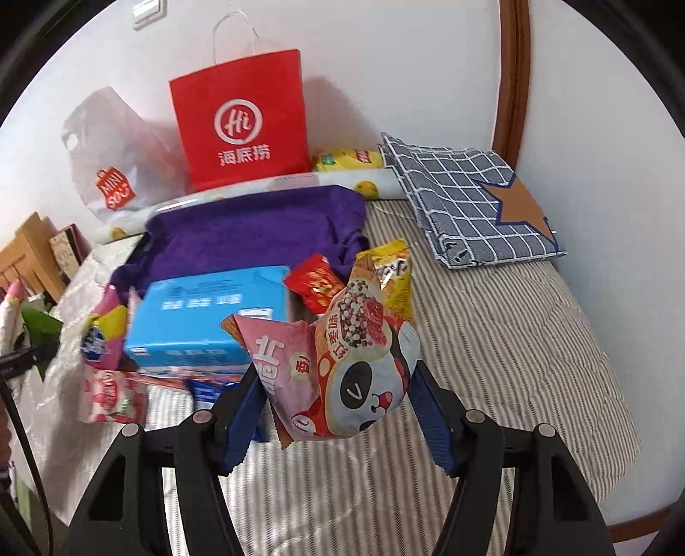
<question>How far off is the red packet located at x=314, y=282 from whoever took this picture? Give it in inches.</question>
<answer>About 8.9 inches</answer>
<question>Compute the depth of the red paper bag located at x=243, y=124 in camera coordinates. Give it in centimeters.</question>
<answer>About 35.0 centimeters</answer>
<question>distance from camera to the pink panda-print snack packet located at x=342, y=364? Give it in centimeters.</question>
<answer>About 8.6 centimeters</answer>
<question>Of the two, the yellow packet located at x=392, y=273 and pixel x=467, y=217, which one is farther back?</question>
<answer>Pixel x=467, y=217</answer>
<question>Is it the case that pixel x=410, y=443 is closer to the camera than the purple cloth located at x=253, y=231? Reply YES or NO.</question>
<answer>YES</answer>
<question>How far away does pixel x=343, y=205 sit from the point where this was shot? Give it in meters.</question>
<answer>About 0.361 meters</answer>
